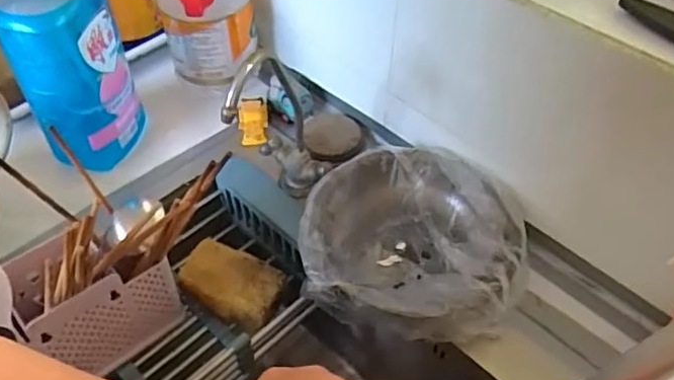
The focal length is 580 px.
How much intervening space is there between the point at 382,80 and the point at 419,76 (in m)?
0.059

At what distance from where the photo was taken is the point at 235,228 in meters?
0.716

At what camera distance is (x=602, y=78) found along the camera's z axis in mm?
473

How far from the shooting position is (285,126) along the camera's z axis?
73.2cm

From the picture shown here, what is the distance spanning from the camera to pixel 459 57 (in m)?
0.561

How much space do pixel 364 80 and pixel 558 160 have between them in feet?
0.788

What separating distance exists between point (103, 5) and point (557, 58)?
17.22 inches

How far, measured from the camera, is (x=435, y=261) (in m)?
0.602

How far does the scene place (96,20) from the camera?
23.02 inches

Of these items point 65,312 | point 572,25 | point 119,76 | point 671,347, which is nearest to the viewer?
point 671,347

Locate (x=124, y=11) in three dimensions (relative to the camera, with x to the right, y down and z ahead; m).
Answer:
(-0.293, -0.246, 0.812)

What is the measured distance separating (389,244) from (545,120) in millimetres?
197

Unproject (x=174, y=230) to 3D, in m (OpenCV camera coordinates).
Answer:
(-0.136, 0.034, 0.492)

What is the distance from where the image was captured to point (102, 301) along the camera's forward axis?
532 mm

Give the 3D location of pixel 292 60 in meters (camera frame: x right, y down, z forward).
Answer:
(-0.057, -0.169, 0.765)

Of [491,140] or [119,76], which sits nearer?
[491,140]

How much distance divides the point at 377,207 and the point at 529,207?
0.158 m

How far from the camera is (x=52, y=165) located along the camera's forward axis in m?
0.697

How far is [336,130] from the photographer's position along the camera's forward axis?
2.331 ft

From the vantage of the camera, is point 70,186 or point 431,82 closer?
point 431,82

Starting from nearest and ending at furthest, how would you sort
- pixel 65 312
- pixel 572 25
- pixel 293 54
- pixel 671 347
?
pixel 671 347, pixel 572 25, pixel 65 312, pixel 293 54

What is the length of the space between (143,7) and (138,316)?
44.2cm

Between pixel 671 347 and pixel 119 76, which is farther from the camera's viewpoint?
pixel 119 76
